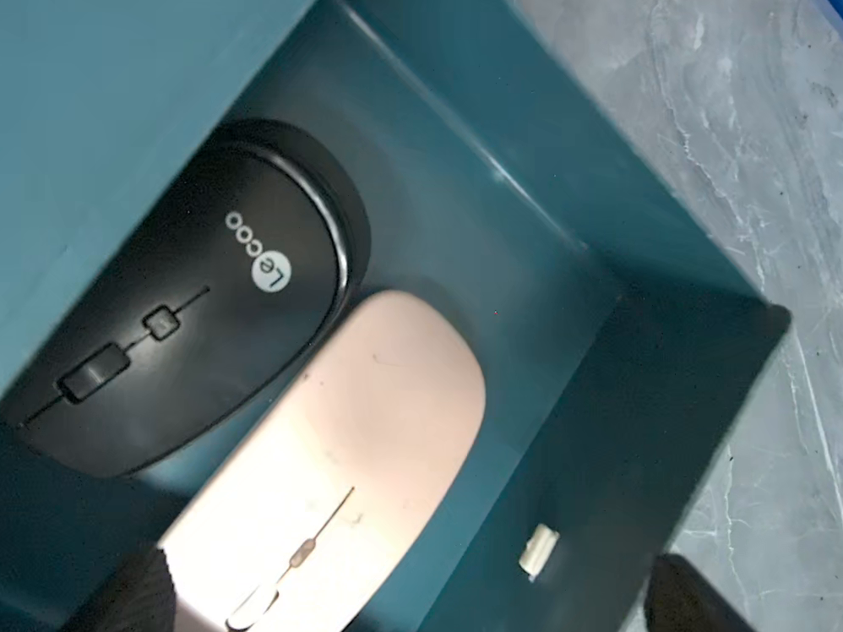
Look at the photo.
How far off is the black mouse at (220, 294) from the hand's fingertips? roughly 3 in
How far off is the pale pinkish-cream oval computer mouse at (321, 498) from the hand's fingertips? roughly 3 in
